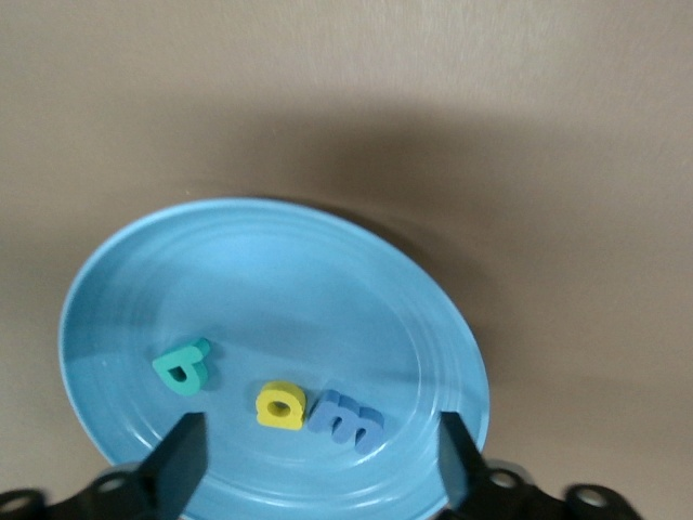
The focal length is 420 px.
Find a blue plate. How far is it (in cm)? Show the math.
Location: (272, 282)
Edge pixels: (60, 359), (481, 359)
Span in pixels = 481 − 60 = 421 px
True span ≈ 18.7 cm
Distance = focal length × true span / span in pixels = 420 × 18.7 / 421 = 18.7 cm
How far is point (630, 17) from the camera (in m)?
0.137
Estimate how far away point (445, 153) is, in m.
0.161
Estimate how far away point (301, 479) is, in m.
0.232
